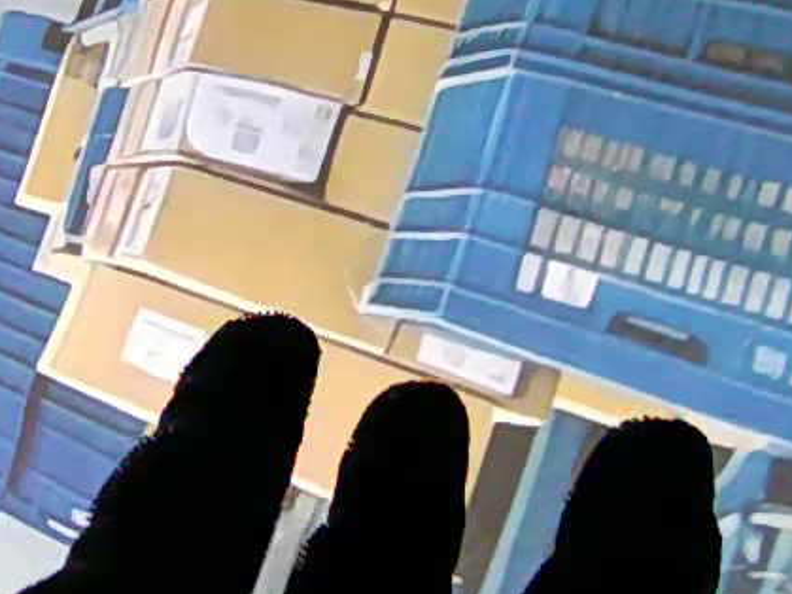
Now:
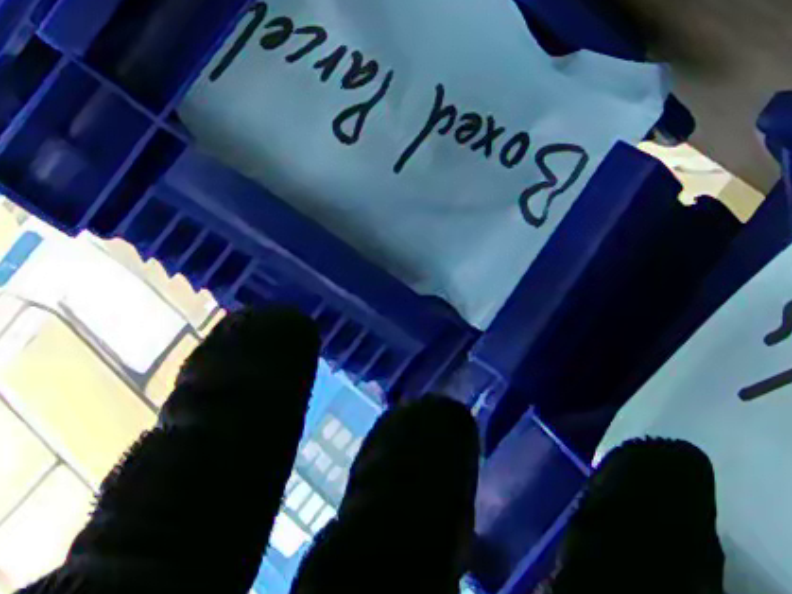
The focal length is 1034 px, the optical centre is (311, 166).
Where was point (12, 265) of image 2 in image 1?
[105, 134]
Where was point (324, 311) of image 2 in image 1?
out of view
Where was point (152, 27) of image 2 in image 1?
out of view
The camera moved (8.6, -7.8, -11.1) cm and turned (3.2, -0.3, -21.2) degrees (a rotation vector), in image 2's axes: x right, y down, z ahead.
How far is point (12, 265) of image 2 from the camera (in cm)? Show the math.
Match in image 1: (105, 134)
Lens distortion: small
With the camera's turn undone = (105, 134) rotated by (-3.2, 0.3, 21.2) degrees = (126, 119)
Disparity in y = 119 - 265 = -146 px
Pixels from centre = 119 - 166 = -47 px
Depth = (focal length · move down - pixels from centre · move ahead) / disparity = (1034 · (-7.8) - (-47) · (-11.1)) / (-146) = (-8065.2 - 521.7) / (-146) = -8586.9 / (-146) = 58.8 cm
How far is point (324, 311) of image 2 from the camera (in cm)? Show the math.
Match in image 1: out of view, so can't triangulate
Depth by eye ≈ 30.5 cm
